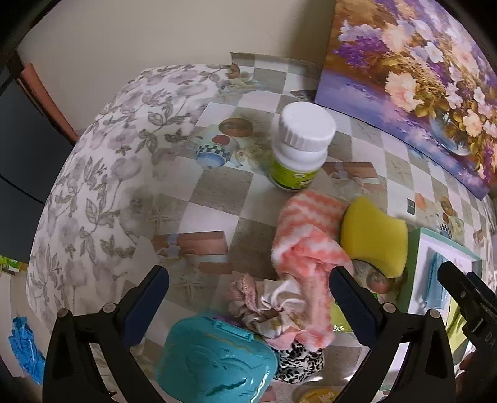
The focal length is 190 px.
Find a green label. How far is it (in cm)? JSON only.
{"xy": [289, 179], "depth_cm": 20.0}
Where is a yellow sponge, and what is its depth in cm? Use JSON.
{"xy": [373, 237], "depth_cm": 17.4}
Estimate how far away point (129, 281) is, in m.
0.198
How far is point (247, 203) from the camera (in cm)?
23.0
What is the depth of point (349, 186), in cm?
23.6
